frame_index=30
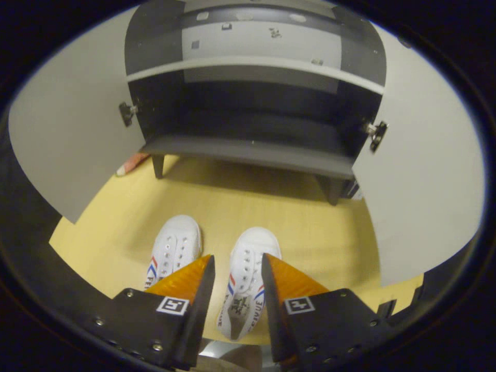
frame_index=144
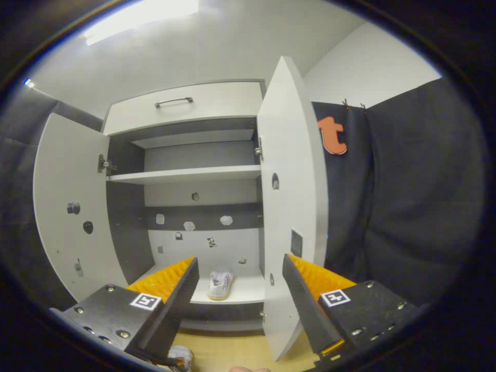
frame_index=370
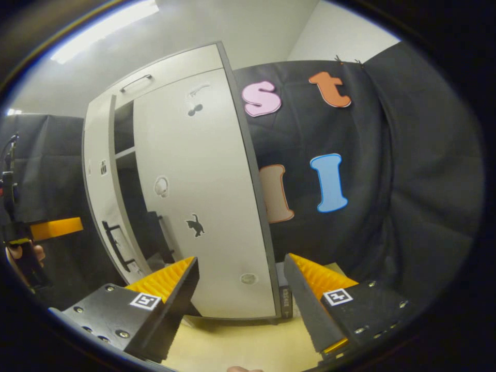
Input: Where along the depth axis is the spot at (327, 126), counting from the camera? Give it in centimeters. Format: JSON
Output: {"answer_cm": 62.7}
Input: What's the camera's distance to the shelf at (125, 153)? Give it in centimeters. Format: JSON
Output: {"answer_cm": 38.7}
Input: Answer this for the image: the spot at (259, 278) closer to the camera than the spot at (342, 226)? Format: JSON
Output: {"answer": true}
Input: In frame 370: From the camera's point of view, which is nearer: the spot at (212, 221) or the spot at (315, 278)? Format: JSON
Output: {"answer": "spot at (315, 278)"}
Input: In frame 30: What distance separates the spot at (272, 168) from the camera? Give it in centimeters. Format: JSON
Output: {"answer_cm": 45.5}
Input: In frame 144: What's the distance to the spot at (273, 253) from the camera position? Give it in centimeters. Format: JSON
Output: {"answer_cm": 31.6}
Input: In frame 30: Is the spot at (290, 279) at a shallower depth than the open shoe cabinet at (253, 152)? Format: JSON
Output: {"answer": true}
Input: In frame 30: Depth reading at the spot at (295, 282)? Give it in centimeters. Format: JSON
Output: {"answer_cm": 9.1}
